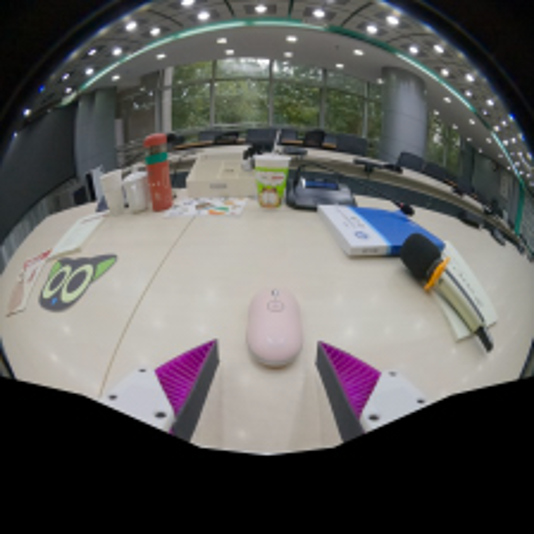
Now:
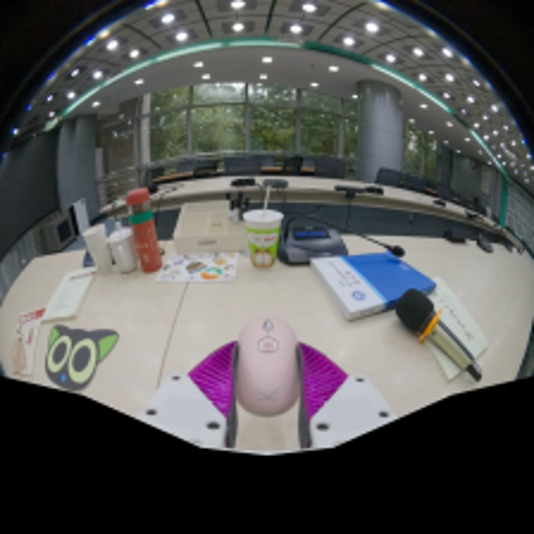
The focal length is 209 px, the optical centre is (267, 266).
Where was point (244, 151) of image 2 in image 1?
[267, 125]
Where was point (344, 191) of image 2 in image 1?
[363, 165]
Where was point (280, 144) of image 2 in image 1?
[304, 121]
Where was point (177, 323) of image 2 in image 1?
[176, 246]
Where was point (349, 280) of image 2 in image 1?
[354, 223]
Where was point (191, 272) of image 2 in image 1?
[199, 210]
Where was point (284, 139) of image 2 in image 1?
[309, 117]
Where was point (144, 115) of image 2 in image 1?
[166, 87]
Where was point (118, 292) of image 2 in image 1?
[125, 226]
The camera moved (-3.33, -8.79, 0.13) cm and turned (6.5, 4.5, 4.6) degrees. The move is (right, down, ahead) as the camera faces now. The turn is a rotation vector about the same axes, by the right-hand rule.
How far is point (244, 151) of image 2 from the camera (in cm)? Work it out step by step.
Match in image 1: (267, 125)
Lens distortion: too large to triangulate
Estimated depth ≈ 449.6 cm
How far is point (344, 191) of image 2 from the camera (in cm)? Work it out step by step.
Match in image 1: (363, 165)
Lens distortion: too large to triangulate
Estimated depth ≈ 158.3 cm
